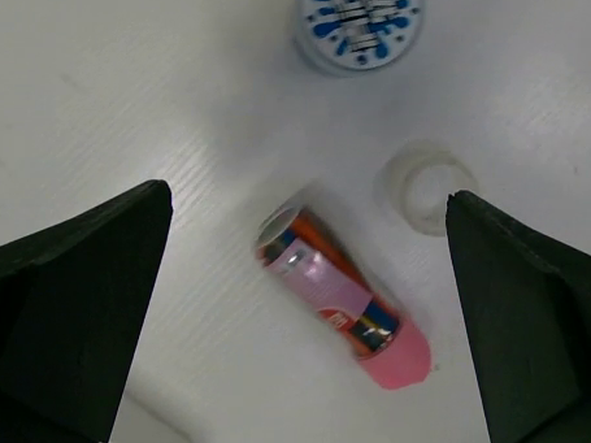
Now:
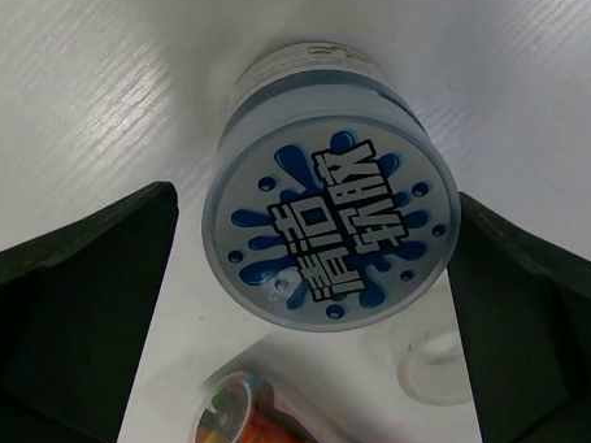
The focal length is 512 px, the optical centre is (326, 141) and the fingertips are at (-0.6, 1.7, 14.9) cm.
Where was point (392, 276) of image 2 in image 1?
[392, 38]
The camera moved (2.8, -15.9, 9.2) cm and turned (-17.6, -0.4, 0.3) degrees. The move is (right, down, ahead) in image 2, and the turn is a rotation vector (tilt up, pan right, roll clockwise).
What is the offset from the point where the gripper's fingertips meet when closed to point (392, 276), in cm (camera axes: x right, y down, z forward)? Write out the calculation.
Match in image 1: (392, 38)
Lens distortion: small
With the camera's turn undone = (392, 38) rotated by (17.6, 0.4, -0.3) degrees = (403, -143)
Parallax in y = -143 - 276 = -419 px
Pixels from centre = -143 - 141 = -284 px
Depth = (focal length * move down - pixels from centre * move ahead) / parallax = (512 * (-15.9) - (-284) * 9.2) / (-419) = (-8140.8 - (-2612.8)) / (-419) = -5528 / (-419) = 13.2 cm
Right of the camera = (x - centre x) * depth / focal length = (392 - 326) * 13.2 / 512 = 1.7 cm
Down from the camera = (y - centre y) * depth / focal length = (276 - 141) * 13.2 / 512 = 3.5 cm
From the fingertips = (right, down, depth) - fingertips = (1.7, 3.5, 13.2) - (-0.6, 1.7, 14.9) = (2.3, 1.8, -1.7) cm
Between the fingers? maybe
